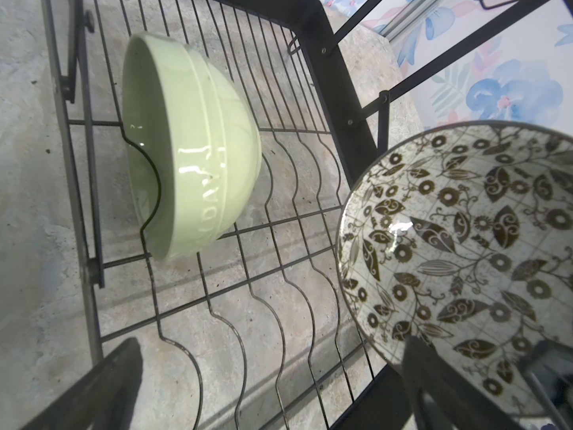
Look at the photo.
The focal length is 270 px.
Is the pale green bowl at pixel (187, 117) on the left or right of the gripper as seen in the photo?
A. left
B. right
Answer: A
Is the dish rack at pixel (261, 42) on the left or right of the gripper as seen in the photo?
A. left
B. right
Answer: A
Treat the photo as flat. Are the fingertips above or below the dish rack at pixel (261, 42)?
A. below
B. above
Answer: A
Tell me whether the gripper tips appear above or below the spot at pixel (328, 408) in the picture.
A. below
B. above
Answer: B
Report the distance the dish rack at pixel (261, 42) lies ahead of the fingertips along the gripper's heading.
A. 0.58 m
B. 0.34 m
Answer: B
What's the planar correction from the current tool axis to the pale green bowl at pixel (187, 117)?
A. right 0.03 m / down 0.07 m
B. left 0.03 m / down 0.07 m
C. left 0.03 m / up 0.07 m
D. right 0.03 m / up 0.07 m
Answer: C
